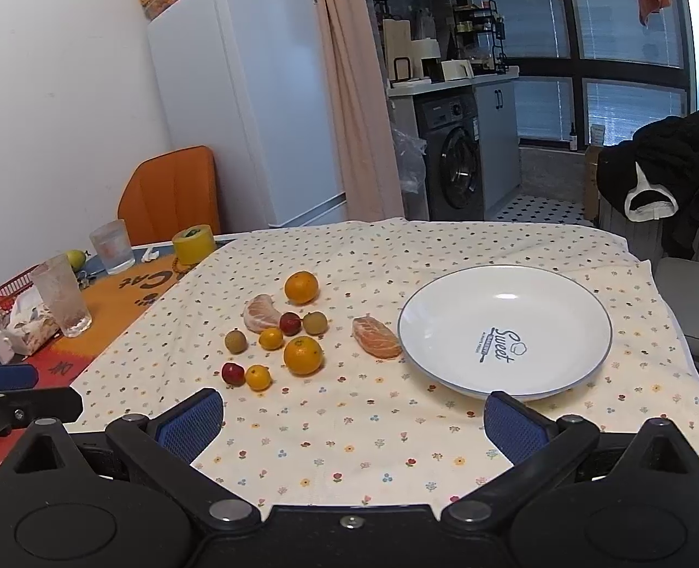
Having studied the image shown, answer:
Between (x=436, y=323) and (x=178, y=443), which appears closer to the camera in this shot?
(x=178, y=443)

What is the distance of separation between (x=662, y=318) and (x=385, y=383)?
12.72 inches

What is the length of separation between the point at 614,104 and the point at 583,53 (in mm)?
396

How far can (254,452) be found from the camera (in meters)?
0.32

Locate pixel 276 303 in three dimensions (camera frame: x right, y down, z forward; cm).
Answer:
(-9.7, 2.5, 54.1)

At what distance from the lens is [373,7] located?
1.39m

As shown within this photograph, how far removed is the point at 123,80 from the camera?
4.033 feet

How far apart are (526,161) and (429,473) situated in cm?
286.3

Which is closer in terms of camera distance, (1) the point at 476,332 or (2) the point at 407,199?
(1) the point at 476,332

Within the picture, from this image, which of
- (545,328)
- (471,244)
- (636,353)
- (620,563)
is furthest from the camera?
(471,244)

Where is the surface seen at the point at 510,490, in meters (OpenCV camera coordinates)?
(0.028, 0.036, 0.060)

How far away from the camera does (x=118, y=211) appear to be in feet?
4.43

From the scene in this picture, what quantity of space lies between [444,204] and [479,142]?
1.713ft

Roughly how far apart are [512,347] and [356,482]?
20.3cm

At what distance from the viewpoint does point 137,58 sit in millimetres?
1242

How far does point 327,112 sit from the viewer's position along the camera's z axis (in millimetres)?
1324

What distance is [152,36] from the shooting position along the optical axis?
119.4 centimetres

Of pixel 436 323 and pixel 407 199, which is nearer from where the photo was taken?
pixel 436 323

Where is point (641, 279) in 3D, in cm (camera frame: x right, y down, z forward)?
(37.1, -0.9, 42.1)

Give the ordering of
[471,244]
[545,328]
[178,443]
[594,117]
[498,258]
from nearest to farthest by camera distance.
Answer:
[178,443], [545,328], [498,258], [471,244], [594,117]

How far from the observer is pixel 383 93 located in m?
1.39

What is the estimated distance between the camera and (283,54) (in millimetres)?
1136

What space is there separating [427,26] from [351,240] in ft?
8.26
